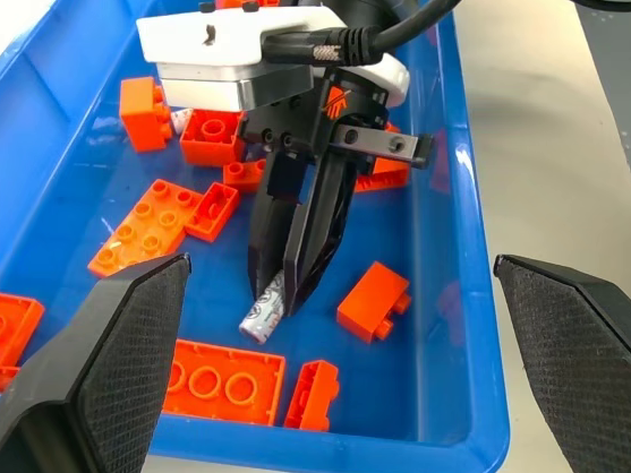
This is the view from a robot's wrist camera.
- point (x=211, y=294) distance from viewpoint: 20.8 centimetres
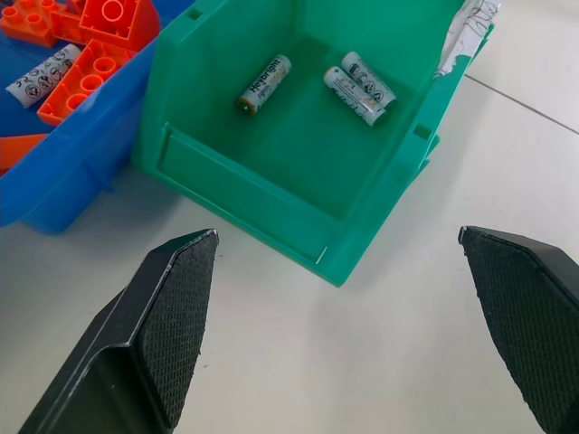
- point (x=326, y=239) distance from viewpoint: 16.4 centimetres
